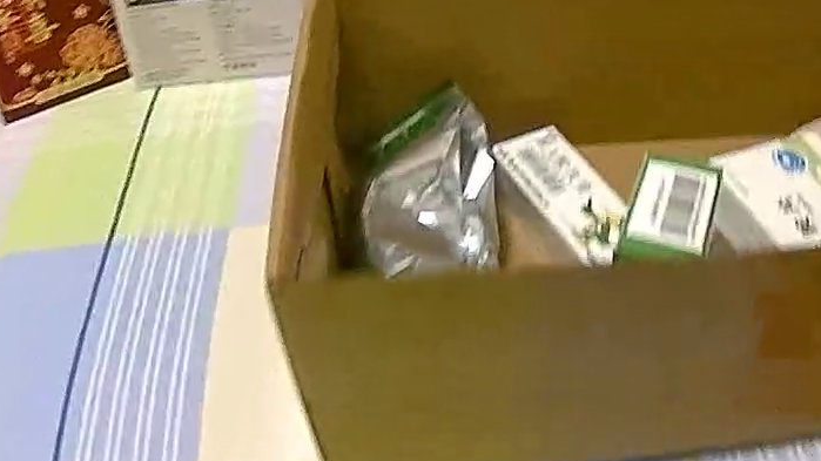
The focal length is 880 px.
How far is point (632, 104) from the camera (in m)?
0.494
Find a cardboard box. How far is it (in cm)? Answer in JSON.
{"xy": [475, 374], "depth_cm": 30.7}
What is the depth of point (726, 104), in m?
0.500
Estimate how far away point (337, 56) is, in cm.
41.2
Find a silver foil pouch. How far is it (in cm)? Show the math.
Location: (429, 205)
Endpoints: (366, 184), (494, 176)
Span in the image = sqrt((494 - 366)^2 + (184 - 176)^2) = 128 px
True span ≈ 6.3 cm
Distance = focal length * true span / span in the image = 880 * 6.3 / 128 = 43.3 cm
